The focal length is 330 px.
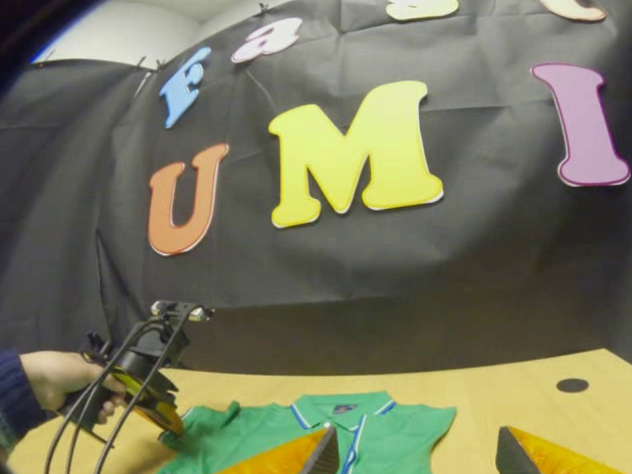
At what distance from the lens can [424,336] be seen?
547 millimetres

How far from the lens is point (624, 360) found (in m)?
0.367

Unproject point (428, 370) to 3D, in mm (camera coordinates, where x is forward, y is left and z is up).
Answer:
(553, -211, -296)

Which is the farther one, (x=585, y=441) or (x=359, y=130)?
(x=359, y=130)

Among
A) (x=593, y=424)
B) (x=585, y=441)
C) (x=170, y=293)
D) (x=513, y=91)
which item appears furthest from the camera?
(x=170, y=293)

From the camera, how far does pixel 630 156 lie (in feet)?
1.203

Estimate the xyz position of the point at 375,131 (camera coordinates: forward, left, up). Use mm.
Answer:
(615, -103, 245)

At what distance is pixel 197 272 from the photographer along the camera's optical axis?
74.9 centimetres

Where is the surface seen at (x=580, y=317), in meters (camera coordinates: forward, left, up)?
(0.432, -0.484, -0.157)

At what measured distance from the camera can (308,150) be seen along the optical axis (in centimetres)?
67.5

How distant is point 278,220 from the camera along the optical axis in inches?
26.59

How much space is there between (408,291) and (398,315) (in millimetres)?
57

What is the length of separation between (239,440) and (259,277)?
373 mm

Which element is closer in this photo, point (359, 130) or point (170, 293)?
point (359, 130)

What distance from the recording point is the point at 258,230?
0.693 meters

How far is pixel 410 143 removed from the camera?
577 millimetres

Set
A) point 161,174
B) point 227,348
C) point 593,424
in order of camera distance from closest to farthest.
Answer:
point 593,424 < point 227,348 < point 161,174

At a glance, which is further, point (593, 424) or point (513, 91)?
point (513, 91)

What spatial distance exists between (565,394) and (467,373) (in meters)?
0.206

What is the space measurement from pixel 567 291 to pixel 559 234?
0.124 meters

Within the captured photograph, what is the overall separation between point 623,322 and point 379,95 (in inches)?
28.92

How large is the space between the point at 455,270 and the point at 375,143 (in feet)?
1.054

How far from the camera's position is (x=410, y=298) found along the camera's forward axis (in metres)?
0.547
